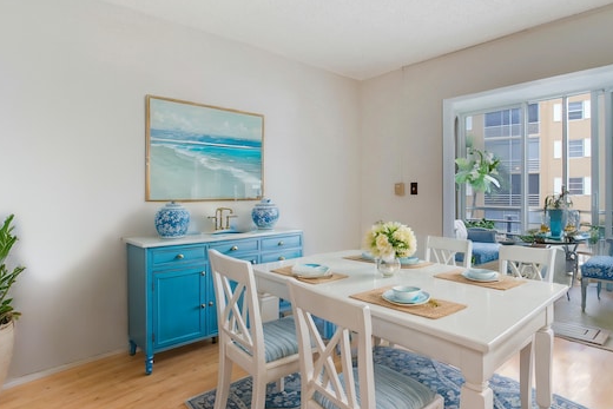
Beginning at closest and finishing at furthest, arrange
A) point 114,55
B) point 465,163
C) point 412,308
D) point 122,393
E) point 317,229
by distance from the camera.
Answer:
point 412,308 < point 122,393 < point 114,55 < point 317,229 < point 465,163

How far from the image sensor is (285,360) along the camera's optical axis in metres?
1.77

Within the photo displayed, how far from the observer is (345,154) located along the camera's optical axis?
14.3ft

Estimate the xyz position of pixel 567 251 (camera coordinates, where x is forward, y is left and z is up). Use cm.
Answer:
(395, -275, -49)

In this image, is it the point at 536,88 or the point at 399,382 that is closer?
the point at 399,382

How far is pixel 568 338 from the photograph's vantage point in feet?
10.1

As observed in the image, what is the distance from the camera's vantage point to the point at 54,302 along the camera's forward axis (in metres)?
2.49

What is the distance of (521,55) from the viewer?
312 centimetres

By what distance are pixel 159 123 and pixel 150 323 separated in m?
1.47

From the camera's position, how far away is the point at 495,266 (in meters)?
4.75

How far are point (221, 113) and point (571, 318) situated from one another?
3.68m

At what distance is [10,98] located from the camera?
229cm

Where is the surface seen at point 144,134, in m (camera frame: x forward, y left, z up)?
(2.82, 1.23, 0.53)

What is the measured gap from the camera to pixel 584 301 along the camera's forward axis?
3.62 m

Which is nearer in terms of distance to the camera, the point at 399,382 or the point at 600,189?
the point at 399,382

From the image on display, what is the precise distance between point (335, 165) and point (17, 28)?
9.68 feet

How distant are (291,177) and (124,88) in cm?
170

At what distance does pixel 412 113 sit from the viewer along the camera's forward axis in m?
3.96

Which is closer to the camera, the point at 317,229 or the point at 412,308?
the point at 412,308

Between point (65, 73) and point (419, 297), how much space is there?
259 cm

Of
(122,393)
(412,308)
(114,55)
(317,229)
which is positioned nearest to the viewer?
(412,308)

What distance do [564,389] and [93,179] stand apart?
3342mm

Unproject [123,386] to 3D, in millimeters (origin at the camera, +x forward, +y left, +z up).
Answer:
(2330, 1137, -1124)
